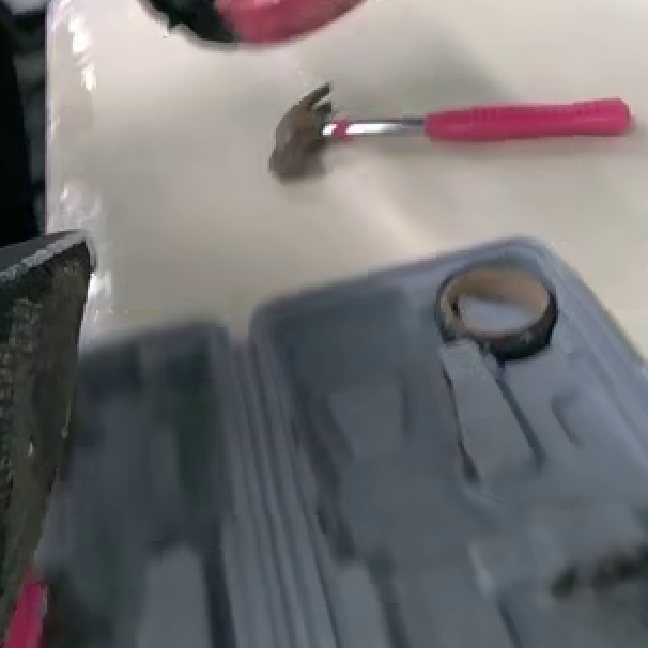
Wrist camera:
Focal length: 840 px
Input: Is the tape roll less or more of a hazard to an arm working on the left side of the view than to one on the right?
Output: less
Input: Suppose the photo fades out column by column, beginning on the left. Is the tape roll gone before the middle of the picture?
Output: no
